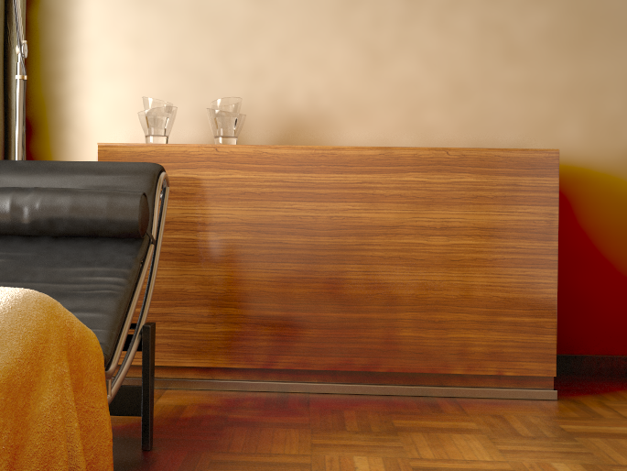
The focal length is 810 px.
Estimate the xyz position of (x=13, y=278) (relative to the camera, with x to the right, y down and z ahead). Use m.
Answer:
(-0.79, 0.11, 2.09)

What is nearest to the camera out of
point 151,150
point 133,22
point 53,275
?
point 53,275

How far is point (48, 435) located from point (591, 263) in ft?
8.69

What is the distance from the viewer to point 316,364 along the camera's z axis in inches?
116

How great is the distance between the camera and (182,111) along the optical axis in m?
3.36

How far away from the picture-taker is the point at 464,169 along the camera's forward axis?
9.63 ft

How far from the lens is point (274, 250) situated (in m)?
2.94

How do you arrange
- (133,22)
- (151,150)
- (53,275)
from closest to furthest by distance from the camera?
(53,275)
(151,150)
(133,22)

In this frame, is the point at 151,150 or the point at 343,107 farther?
the point at 343,107

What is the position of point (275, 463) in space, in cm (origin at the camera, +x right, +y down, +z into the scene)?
(-10, 59, 211)

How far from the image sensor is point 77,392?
4.80ft

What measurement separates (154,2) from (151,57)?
233 millimetres

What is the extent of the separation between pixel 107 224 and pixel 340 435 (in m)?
0.92

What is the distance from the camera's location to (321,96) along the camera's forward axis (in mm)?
3364

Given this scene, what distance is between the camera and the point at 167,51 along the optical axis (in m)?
3.36

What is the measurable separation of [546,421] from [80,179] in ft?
5.41

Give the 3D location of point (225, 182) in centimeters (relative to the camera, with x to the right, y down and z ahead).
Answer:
(-32, -19, 293)

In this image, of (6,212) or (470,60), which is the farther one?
(470,60)

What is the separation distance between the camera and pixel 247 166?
293cm

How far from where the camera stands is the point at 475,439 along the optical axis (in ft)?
7.90

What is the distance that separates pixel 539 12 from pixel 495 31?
195 mm

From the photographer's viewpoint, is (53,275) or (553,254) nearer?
(53,275)

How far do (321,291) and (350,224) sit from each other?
263 millimetres
